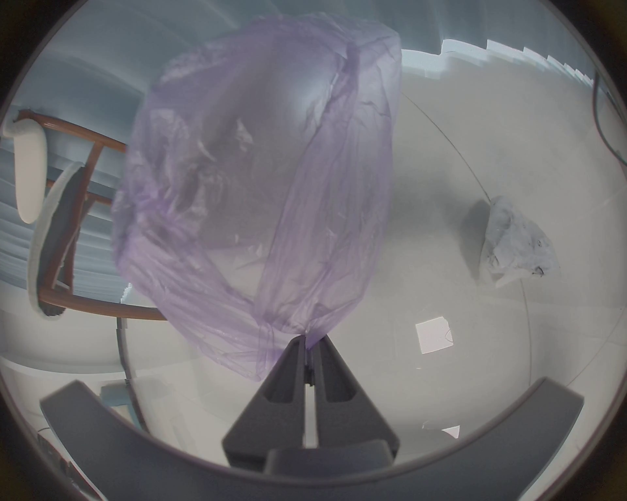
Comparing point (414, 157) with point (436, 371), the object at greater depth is point (414, 157).
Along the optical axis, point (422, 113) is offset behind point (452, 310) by six centimetres.
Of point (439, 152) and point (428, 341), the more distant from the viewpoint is point (439, 152).
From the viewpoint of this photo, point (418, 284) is nineteen centimetres away.
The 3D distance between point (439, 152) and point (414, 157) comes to four centimetres.
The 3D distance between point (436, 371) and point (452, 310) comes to eight centimetres.
